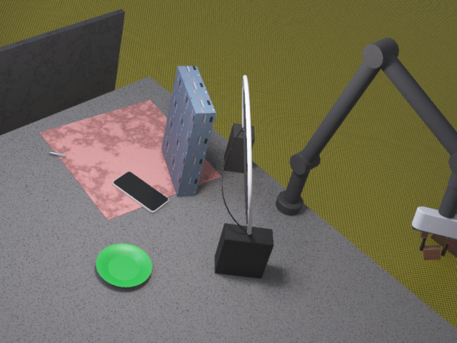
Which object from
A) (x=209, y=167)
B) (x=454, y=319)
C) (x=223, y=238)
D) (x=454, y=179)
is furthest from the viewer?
(x=454, y=319)

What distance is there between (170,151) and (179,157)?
95mm

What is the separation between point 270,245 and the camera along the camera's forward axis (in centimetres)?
195.1

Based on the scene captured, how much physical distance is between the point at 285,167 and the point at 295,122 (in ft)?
1.19

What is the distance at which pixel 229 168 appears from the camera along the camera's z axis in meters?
2.32

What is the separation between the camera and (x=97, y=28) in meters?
2.52

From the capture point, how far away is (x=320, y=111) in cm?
403.0

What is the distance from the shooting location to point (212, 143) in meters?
2.41

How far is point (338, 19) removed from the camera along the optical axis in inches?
187.58

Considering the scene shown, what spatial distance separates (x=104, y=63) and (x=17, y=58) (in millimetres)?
383

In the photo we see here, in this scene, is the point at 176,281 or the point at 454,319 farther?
the point at 454,319

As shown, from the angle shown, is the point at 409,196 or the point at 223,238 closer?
the point at 223,238

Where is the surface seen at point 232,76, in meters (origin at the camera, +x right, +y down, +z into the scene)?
(0.021, -0.505, 4.090)

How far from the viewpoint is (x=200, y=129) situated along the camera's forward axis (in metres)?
2.04

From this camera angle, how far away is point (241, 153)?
227.6cm

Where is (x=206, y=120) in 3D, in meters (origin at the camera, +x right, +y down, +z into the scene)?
(-0.057, -0.135, 2.019)

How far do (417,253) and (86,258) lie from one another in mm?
1878
